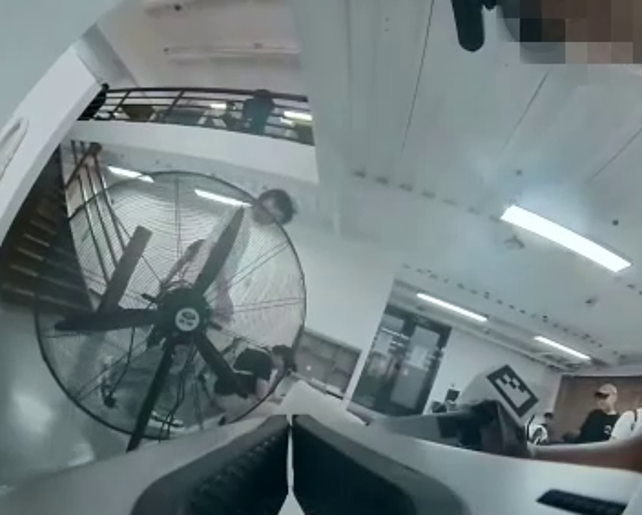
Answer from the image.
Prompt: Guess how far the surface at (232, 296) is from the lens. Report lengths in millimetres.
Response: about 762 mm

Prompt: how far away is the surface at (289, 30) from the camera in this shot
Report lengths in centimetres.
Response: about 345.1 cm

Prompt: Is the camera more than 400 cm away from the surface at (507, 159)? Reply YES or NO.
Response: NO

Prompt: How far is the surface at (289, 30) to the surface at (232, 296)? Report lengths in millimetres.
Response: about 4425 mm

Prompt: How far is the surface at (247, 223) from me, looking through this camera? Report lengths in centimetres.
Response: about 77.4 cm

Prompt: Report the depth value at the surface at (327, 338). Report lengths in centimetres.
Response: about 340.1 cm

